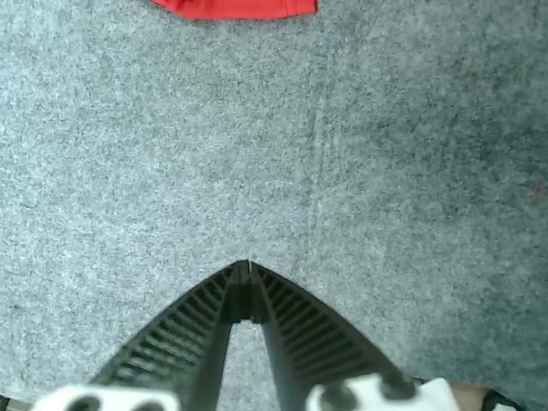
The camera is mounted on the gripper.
pixel (480, 192)–pixel (149, 251) distance (centimetres) = 21.6
camera depth of pixel (248, 328) (centimetres) = 26.0
pixel (224, 141) depth (from camera) (centimetres) = 25.4
line length pixel (390, 264) to pixel (44, 165) (centimetres) = 25.4
pixel (480, 192) camera depth (centimetres) = 22.3
